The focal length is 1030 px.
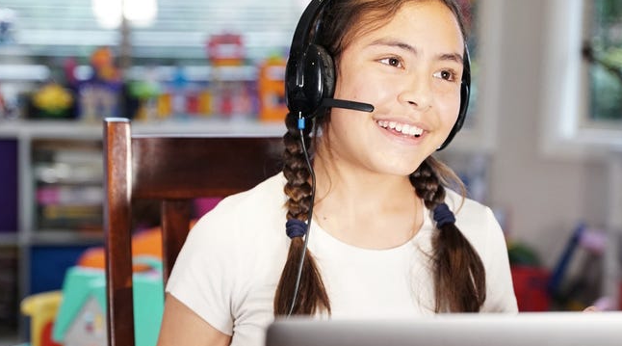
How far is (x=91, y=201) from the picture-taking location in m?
3.72

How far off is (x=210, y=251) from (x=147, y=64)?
3.12m

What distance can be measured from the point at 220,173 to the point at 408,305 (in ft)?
0.92

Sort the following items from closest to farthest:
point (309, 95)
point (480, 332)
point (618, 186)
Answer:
point (480, 332), point (309, 95), point (618, 186)

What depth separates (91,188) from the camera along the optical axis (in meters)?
3.73

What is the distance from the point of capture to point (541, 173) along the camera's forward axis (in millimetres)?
3935

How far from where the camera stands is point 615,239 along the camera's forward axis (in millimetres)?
3416

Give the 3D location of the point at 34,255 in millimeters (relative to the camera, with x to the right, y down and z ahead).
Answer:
(-989, 296, 3651)

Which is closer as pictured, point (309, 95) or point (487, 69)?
point (309, 95)

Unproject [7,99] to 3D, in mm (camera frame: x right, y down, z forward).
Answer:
(-1151, -277, 3880)

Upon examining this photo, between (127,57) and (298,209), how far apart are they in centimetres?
308

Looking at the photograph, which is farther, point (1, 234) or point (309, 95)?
point (1, 234)

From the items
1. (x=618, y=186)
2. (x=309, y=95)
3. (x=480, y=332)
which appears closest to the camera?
(x=480, y=332)

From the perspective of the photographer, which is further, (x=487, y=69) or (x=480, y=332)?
(x=487, y=69)

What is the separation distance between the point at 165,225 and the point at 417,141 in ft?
1.07

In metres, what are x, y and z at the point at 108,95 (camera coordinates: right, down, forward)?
(-0.74, -0.28, 3.75)

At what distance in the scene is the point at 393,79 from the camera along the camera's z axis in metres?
0.98

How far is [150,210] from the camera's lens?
1.27m

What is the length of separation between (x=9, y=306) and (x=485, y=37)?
2.04 meters

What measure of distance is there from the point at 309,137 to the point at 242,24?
3080 mm

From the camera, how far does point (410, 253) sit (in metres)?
1.06

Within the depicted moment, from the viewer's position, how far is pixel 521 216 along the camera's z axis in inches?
156

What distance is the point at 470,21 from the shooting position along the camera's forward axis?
13.0 feet
